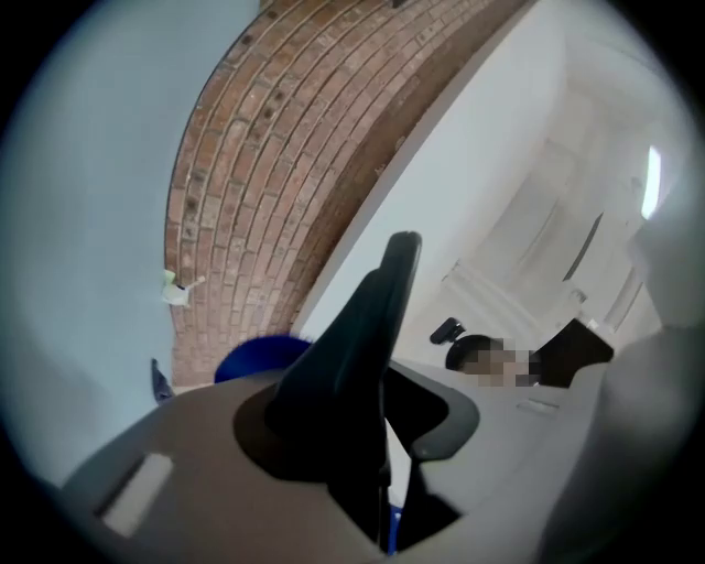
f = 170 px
the surface at (247, 314) camera distance: 81.6 centimeters.
camera range to the surface at (225, 212): 46.1 centimeters.
the surface at (499, 277) distance to camera: 134.0 centimeters.
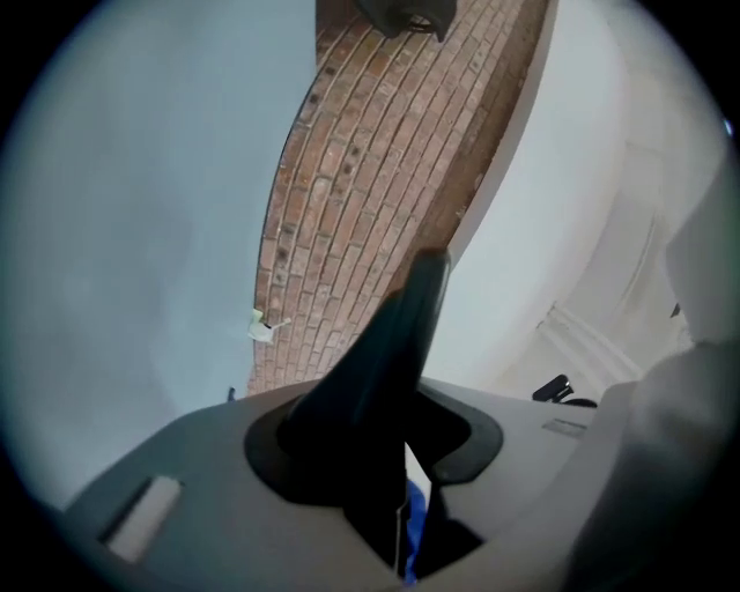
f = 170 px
the surface at (261, 332) camera distance: 64.2 centimeters.
camera range to the surface at (245, 153): 23.4 centimeters.
the surface at (434, 375) distance to camera: 103.7 centimeters.
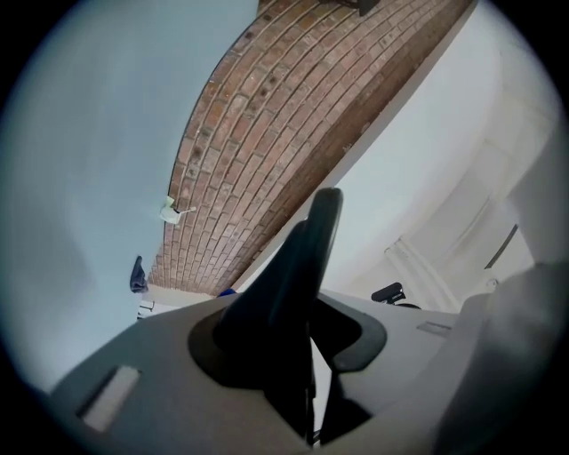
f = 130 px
the surface at (173, 137) camera distance: 34.7 centimeters.
camera range to the surface at (204, 275): 111.0 centimeters.
the surface at (358, 236) distance to camera: 97.6 centimeters.
